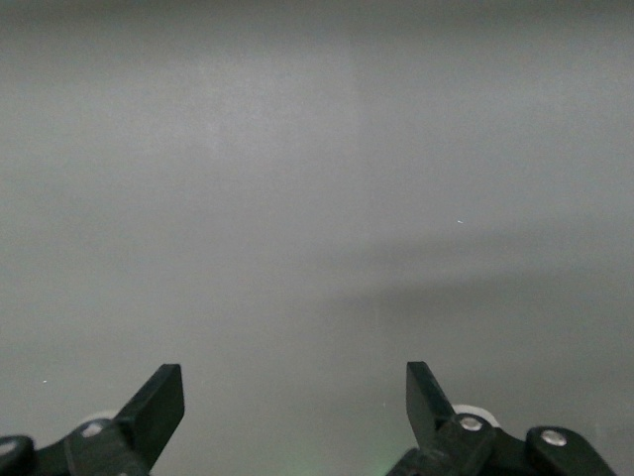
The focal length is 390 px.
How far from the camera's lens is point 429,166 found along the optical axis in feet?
1.84

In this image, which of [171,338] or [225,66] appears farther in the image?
[171,338]

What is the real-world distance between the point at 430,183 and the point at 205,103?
0.34 meters

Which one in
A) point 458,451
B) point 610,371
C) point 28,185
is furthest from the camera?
point 610,371

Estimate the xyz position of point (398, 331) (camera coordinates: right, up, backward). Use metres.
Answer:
(0.125, -0.142, -0.611)

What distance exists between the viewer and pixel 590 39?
0.53 m

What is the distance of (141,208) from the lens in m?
0.58

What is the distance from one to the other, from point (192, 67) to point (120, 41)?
105 millimetres

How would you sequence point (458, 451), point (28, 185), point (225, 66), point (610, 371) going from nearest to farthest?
point (458, 451) < point (225, 66) < point (28, 185) < point (610, 371)

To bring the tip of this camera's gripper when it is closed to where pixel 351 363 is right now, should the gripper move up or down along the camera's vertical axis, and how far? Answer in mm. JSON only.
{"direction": "down", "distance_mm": 134}

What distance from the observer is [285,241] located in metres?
0.58

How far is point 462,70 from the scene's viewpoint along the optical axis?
0.53 meters

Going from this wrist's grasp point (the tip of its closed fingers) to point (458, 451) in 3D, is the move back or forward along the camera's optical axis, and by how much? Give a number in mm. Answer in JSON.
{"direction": "back", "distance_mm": 70}

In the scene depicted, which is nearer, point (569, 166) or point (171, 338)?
point (569, 166)

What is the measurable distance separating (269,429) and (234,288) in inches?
10.13

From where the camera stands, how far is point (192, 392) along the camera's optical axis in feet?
2.09

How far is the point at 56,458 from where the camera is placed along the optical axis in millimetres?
101

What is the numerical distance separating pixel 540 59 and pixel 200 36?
47.4 centimetres

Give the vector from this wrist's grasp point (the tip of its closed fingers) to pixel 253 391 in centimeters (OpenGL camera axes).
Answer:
(-10.1, -18.5, -47.1)

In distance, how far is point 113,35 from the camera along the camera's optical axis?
528 millimetres

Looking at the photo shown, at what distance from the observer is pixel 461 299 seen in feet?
1.97

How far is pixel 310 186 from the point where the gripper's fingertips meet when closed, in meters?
0.43

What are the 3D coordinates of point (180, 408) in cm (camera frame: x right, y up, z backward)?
(-5.5, -6.6, -15.1)

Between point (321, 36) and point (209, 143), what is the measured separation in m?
0.22

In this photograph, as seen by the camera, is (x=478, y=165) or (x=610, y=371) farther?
(x=610, y=371)

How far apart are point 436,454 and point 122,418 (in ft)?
0.30

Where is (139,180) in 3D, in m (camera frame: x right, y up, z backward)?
(-0.269, 0.091, -0.568)
